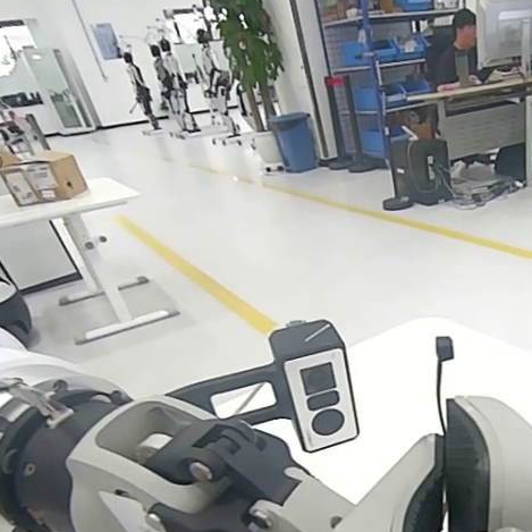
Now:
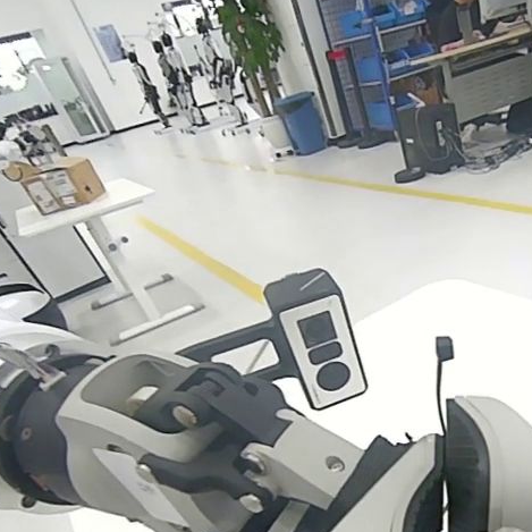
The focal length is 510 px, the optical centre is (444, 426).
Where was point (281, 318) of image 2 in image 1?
[285, 366]
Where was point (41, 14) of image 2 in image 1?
[37, 4]
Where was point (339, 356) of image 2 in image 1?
[336, 404]
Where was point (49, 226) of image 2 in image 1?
[24, 218]
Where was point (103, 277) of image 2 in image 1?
[75, 273]
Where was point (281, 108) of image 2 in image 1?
[276, 125]
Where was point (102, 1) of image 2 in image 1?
[102, 0]
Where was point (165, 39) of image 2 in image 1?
[163, 44]
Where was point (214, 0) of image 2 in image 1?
[218, 14]
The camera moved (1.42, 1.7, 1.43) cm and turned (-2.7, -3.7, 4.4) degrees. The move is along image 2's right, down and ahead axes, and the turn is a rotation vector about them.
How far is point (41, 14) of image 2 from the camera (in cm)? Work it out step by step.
Same point in image 1: (37, 4)
Lens distortion: small
Corrected for the turn = (37, 4) rotated by (2.7, 3.7, -4.4) degrees = (43, 16)
Shift in x = 43 - 41 = 2 px, too small to triangulate
Depth by eye ~ 521.8 cm
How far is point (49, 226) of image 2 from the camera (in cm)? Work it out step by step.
Same point in image 1: (24, 218)
Lens distortion: small
Corrected for the turn = (24, 218) rotated by (2.7, 3.7, -4.4) degrees = (55, 232)
Shift in x = 55 - 49 = 6 px, too small to triangulate
Depth by eye ~ 219.0 cm
